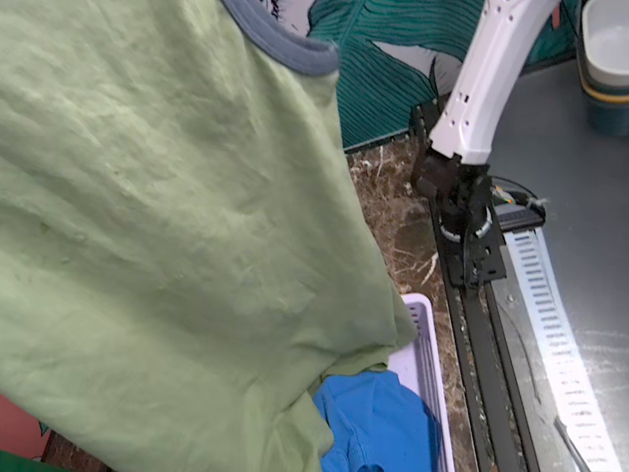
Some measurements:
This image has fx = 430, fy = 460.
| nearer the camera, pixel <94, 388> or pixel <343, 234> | pixel <94, 388> |
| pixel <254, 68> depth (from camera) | 27.8 centimetres |
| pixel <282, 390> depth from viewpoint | 40.9 centimetres |
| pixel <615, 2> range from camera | 69.4 centimetres |
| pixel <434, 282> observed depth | 66.4 centimetres |
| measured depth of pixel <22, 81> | 20.1 centimetres |
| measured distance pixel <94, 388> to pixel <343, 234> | 21.4 centimetres |
